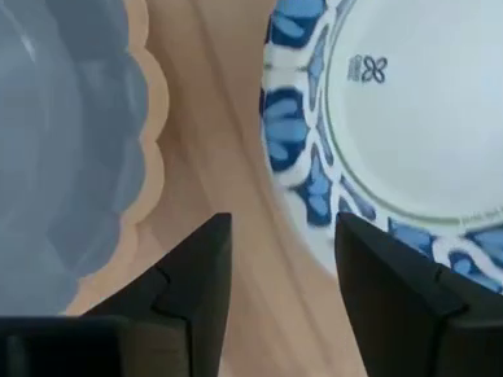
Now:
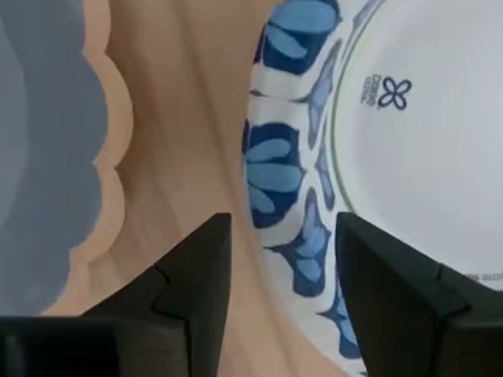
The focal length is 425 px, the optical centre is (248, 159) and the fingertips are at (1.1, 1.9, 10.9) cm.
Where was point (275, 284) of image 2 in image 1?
[291, 215]
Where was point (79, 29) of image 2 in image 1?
[123, 32]
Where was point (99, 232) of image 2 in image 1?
[144, 195]
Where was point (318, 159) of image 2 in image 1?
[317, 123]
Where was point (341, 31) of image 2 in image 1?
[328, 17]
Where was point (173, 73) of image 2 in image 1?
[194, 66]
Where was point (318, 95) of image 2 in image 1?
[314, 68]
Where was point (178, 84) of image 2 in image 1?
[199, 72]
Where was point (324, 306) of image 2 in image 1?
[332, 235]
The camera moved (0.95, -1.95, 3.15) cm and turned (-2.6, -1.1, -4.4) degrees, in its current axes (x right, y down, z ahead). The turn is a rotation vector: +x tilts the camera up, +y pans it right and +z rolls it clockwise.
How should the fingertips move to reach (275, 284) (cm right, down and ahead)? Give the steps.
Same point in image 1: (291, 215)
Lens distortion: small
Corrected for the turn = (291, 215) rotated by (2.6, 1.1, 4.4) degrees = (295, 199)
Shift in y = 199 - 284 = -85 px
Pixels from centre = 199 - 159 = 40 px
Depth = (focal length × move down - pixels from centre × move ahead) / shift = (425 × (-1.95) - 40 × 3.15) / (-85) = (-828.75 - 126) / (-85) = -954.75 / (-85) = 11.2 cm
Right of the camera = (x - centre x) × depth / focal length = (275 - 248) × 11.2 / 425 = 0.7 cm
Down from the camera = (y - centre y) × depth / focal length = (284 - 159) × 11.2 / 425 = 3.3 cm
Offset = (right, down, depth) - fingertips = (0.7, 3.3, 11.2) - (1.1, 1.9, 10.9) = (-0.4, 1.4, 0.3) cm
If I closed now, would that point be between the fingertips? maybe
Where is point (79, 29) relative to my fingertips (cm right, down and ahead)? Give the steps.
Same point in image 1: (123, 32)
Lens distortion: small
Corrected for the turn = (123, 32) rotated by (2.6, 1.1, 4.4) degrees = (141, 2)
Shift in x = 141 - 79 = 62 px
Pixels from centre = 141 - 248 = -107 px
Depth = (focal length × move right - pixels from centre × move ahead) / shift = (425 × 0.95 - (-107) × 3.15) / 62 = (403.75 - (-337.05)) / 62 = 740.8 / 62 = 11.9 cm
Right of the camera = (x - centre x) × depth / focal length = (79 - 248) × 11.9 / 425 = -4.7 cm
Down from the camera = (y - centre y) × depth / focal length = (29 - 159) × 11.9 / 425 = -3.6 cm
Offset = (right, down, depth) - fingertips = (-4.7, -3.6, 11.9) - (1.1, 1.9, 10.9) = (-5.8, -5.5, 1.0) cm
If I closed now, would that point be between the fingertips? no
